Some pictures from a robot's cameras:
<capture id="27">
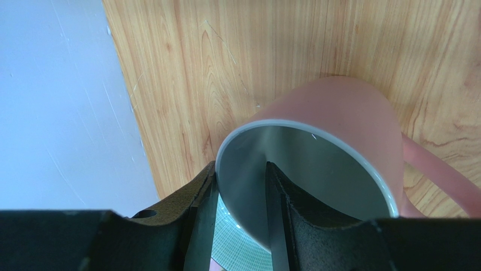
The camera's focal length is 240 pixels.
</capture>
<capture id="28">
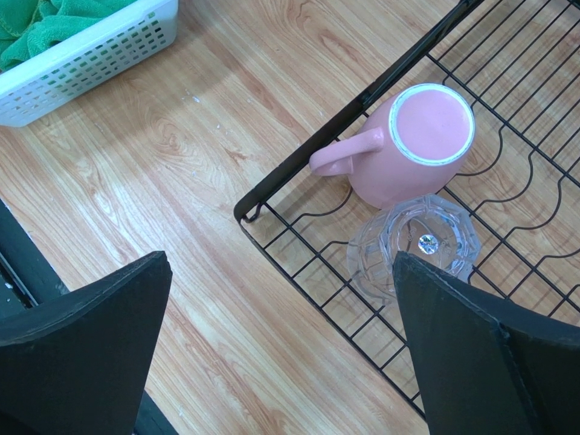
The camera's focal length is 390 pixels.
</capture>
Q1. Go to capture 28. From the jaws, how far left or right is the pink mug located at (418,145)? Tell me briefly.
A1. Best guess: 9.0 centimetres to the right.

